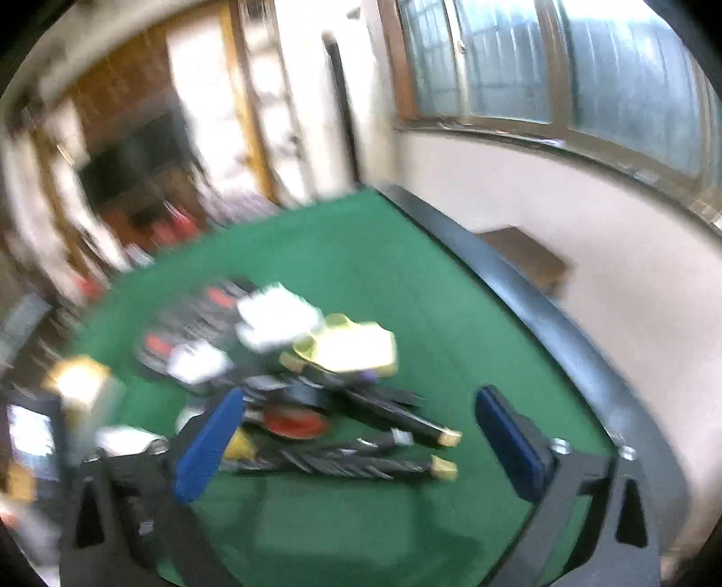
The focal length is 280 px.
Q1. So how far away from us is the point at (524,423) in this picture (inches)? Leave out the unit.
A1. 3.1

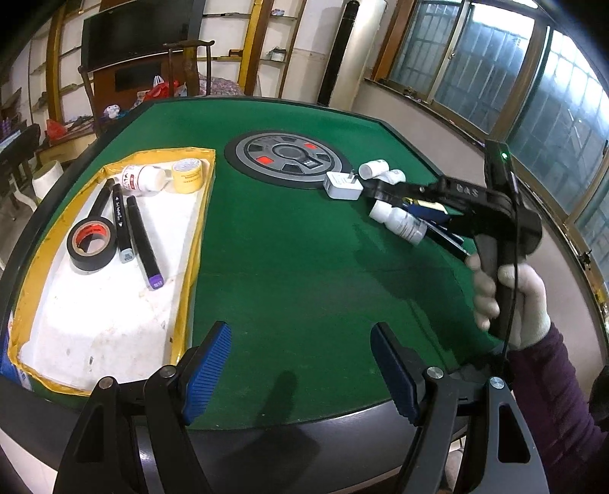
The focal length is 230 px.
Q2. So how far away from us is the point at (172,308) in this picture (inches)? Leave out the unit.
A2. 6.7

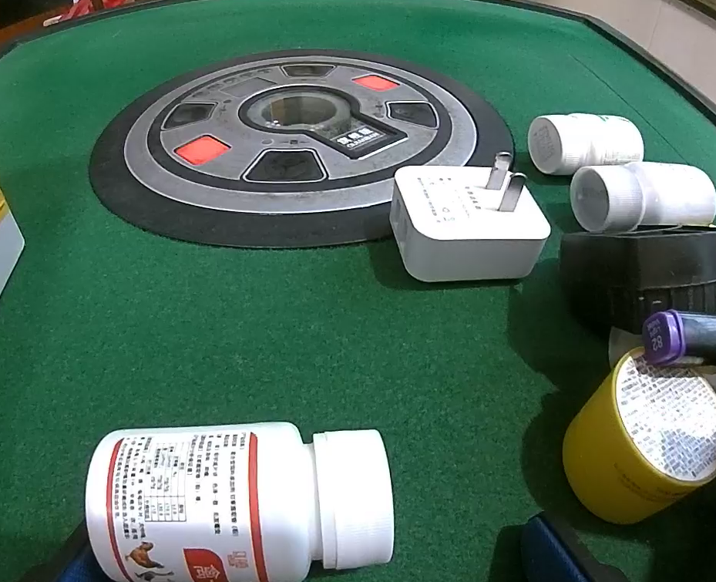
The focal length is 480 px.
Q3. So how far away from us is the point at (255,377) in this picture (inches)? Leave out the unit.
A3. 5.3

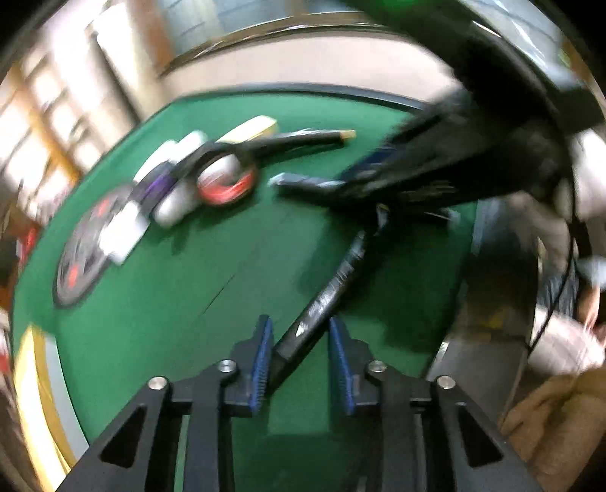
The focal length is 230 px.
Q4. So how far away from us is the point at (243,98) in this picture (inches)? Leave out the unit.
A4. 14.4

